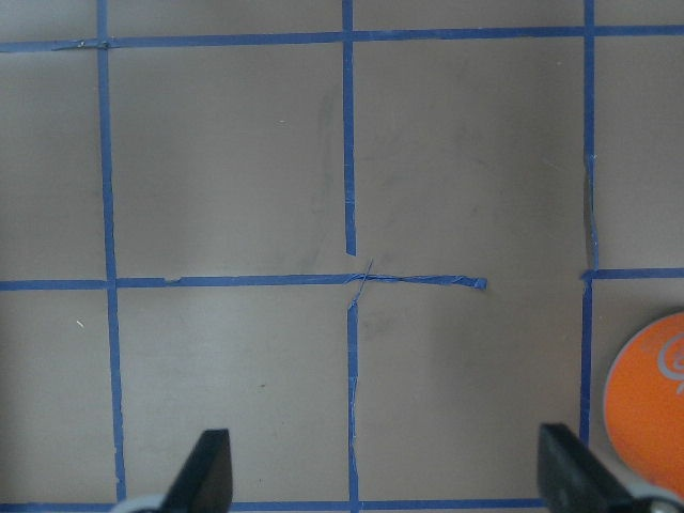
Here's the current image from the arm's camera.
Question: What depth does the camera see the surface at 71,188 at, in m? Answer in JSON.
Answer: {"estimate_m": 0.500}

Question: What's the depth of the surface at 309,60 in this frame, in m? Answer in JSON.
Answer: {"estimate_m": 0.488}

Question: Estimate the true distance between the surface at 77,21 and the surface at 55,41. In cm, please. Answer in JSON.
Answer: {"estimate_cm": 3.0}

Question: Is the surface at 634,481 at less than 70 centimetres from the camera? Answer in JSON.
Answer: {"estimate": true}

